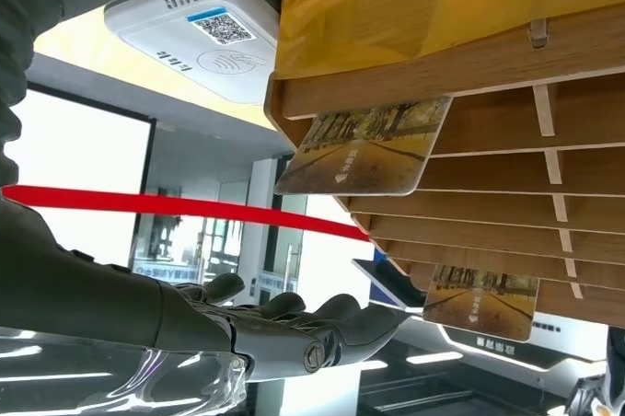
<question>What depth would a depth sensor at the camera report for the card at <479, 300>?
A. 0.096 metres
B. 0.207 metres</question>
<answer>B</answer>
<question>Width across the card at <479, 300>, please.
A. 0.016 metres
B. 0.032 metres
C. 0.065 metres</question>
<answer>B</answer>
